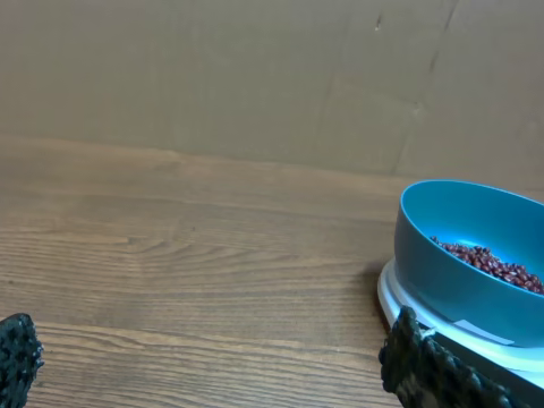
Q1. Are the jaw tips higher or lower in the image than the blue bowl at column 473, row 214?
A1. Lower

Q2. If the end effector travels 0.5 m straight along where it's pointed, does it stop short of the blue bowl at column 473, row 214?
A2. No

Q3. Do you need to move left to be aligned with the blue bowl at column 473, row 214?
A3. No

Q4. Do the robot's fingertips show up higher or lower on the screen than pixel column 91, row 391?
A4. Higher

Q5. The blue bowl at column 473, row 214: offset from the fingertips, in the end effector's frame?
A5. 0.253 m to the right; 0.097 m down; 0.252 m forward

